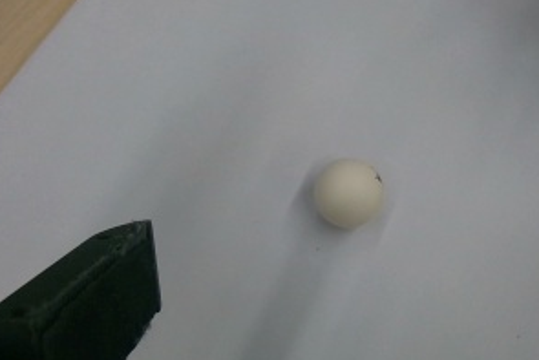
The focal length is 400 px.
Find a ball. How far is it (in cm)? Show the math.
Location: (348, 192)
Edges: (309, 194), (384, 194)
Apparent size = 384 - 309 = 75 px
Physical size ≈ 4.3 cm
Distance from the camera = focal length · physical size / apparent size = 400 · 4.3 / 75 = 22.9 cm
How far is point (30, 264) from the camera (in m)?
0.242
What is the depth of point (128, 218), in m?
0.252
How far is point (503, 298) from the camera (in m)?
0.239
